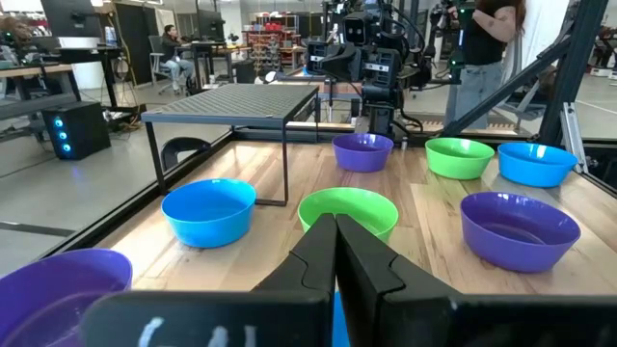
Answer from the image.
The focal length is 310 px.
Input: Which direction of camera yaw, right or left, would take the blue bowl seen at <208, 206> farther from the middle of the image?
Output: right
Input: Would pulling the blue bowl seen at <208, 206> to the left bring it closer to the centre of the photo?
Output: no
